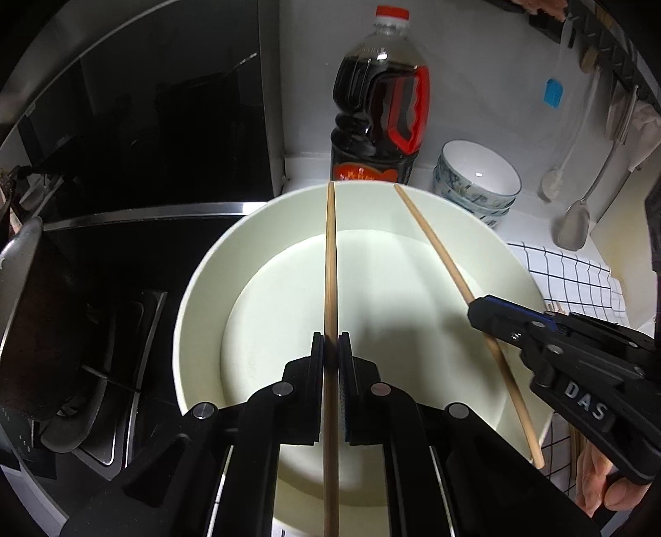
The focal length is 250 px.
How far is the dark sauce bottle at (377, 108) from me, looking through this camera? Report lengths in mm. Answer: 196 millimeters.
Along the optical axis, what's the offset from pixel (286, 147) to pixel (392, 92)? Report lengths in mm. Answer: -153 millimeters.
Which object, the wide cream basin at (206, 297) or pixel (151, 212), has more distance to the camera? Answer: Pixel (151, 212).
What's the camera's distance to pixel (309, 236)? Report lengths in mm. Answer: 255 millimeters.
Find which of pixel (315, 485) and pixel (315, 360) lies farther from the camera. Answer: Pixel (315, 485).
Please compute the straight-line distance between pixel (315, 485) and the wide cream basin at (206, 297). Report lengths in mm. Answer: 160 millimeters.
